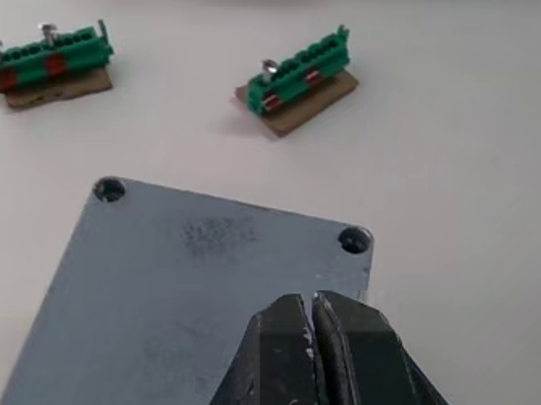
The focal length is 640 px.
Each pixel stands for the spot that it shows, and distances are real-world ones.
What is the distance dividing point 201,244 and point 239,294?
0.051ft

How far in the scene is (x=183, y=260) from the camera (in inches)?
5.47

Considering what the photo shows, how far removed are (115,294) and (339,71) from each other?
14.8 cm

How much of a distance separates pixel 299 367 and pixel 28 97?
199 mm

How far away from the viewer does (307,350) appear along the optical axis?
0.237 ft

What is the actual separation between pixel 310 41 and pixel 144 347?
0.569 ft

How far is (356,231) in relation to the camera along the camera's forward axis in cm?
14.7

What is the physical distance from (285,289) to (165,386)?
3.3cm

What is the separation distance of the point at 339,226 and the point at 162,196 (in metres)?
0.042

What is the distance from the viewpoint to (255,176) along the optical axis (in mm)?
223

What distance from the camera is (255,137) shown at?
234 mm

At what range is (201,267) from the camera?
13.8cm

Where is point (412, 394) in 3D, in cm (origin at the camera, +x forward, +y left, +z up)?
(6.7, -1.5, -2.1)

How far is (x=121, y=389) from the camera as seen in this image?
0.120 m

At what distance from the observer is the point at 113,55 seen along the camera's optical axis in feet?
0.837

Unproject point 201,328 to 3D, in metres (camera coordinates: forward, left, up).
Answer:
(0.129, 0.014, -0.026)

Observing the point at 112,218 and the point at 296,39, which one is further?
the point at 296,39

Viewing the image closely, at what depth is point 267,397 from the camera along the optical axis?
0.213 ft

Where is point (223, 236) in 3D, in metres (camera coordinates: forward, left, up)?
(0.143, 0.011, -0.008)

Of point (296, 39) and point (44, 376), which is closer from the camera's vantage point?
point (44, 376)
